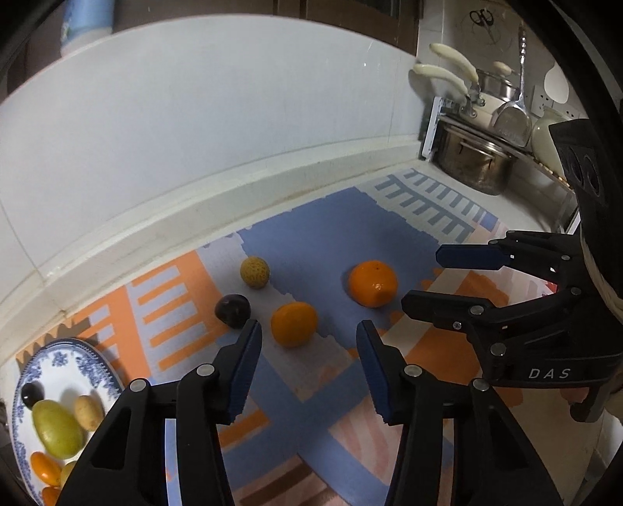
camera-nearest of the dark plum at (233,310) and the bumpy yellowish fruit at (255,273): the dark plum
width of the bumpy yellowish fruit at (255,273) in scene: 3 cm
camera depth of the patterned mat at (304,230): 27 cm
